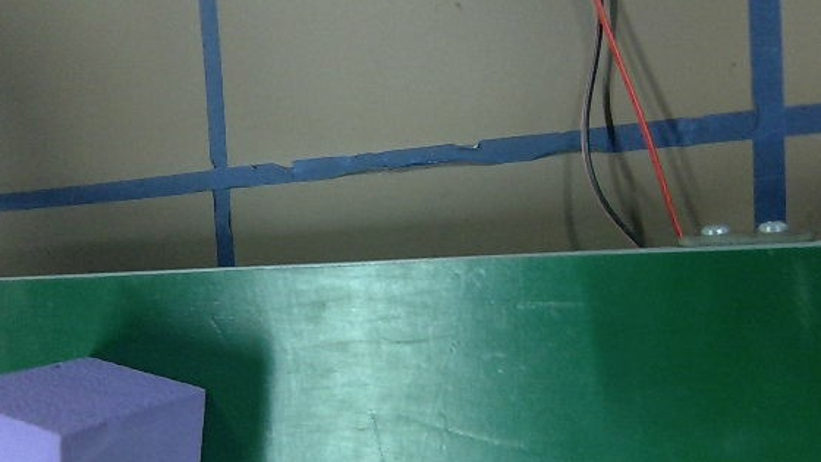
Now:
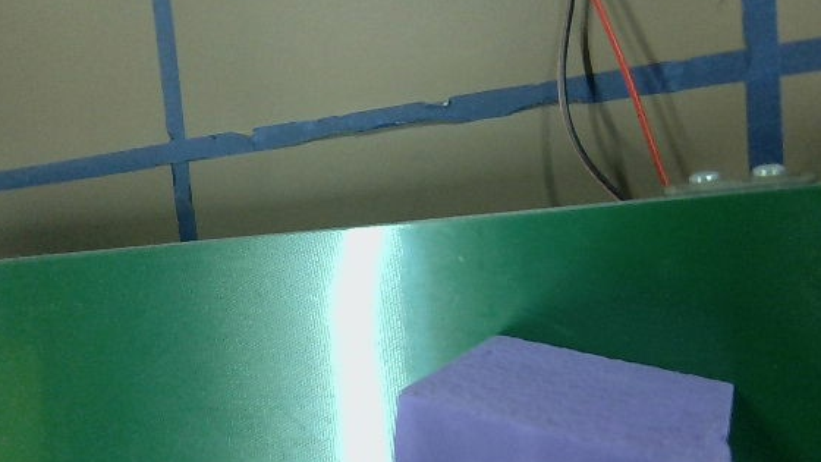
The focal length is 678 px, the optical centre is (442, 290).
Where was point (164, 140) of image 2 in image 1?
[208, 167]
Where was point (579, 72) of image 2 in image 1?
[601, 124]
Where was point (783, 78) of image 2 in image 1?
[788, 138]
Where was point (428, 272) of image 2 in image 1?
[460, 306]
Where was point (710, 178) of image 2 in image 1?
[720, 231]
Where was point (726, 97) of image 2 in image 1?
[735, 153]
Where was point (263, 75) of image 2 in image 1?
[304, 112]
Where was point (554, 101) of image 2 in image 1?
[577, 149]
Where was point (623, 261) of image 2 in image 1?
[639, 304]
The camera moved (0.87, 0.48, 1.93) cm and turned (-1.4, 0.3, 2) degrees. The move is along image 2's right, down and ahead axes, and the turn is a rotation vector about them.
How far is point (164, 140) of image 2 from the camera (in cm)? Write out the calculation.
In image 1: (208, 167)
Lens distortion: small
With the camera's turn undone = (208, 167) rotated by (1.4, -0.3, -2) degrees = (198, 158)
Disparity in x = 198 − 164 = 34 px
Pixels from centre = 198 − 442 = -244 px
Depth = (focal length × move right − pixels from centre × move ahead) / disparity = (678 × 0.87 − (-244) × 1.93) / 34 = (589.86 − (-470.92)) / 34 = 1060.78 / 34 = 31.2 cm
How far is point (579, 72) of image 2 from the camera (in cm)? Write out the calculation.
In image 1: (601, 124)
Lens distortion: small
With the camera's turn undone = (601, 124) rotated by (1.4, -0.3, -2) degrees = (592, 101)
Disparity in y = 101 − 72 = 29 px
Pixels from centre = 101 − 290 = -189 px
Depth = (focal length × move down − pixels from centre × move ahead) / disparity = (678 × 0.48 − (-189) × 1.93) / 29 = (325.44 − (-364.77)) / 29 = 690.21 / 29 = 23.8 cm
